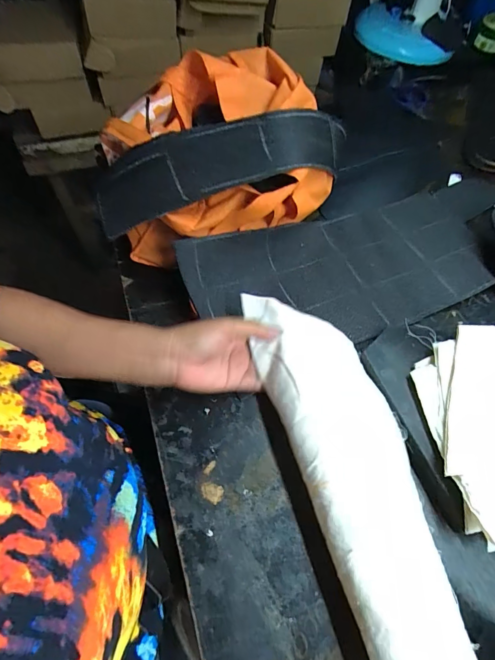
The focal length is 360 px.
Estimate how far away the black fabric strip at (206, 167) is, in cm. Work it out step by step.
Opposite edges: (96, 200), (343, 128)
True span ≈ 30.5 cm
Span in the image = √((343 − 96)² + (200 − 128)²) = 257 px
Depth = focal length × true span / span in the image = 360 × 30.5 / 257 = 42.7 cm
